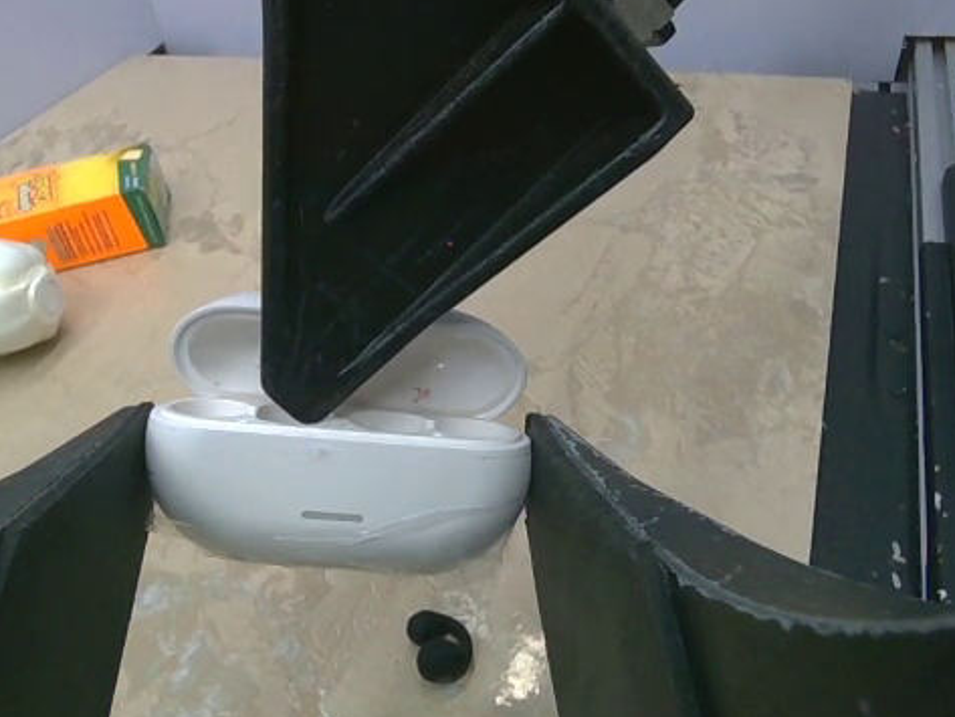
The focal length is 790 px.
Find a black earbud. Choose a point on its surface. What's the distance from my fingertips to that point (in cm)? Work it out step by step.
Where the fingertips would meet: pixel (338, 443), depth ~ 14.8 cm
Black earbud: pixel (443, 641), depth ~ 28.3 cm
Ahead = object depth - fingertip depth = 28.3 - 14.8 = 13.5 cm
Right of the fingertips ~ 3.0 cm
Down from the fingertips ~ 9.4 cm
Distance = sqrt(ahead**2 + right**2 + down**2) = sqrt(13.5**2 + 3.0**2 + 9.4**2) = 16.7 cm
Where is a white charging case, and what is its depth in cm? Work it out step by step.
Location: (406, 483)
Opposite edges: (150, 418), (529, 452)
Size in pixels = sqrt((529 - 150)**2 + (452 - 418)**2) = 381 px
True size ~ 6.4 cm
Distance = focal length * true size / size in pixels = 790 * 6.4 / 381 = 13.3 cm
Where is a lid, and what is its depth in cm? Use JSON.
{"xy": [461, 368], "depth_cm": 14.3}
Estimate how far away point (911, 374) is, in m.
0.358
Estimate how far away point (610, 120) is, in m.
0.116
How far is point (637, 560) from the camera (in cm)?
8.6
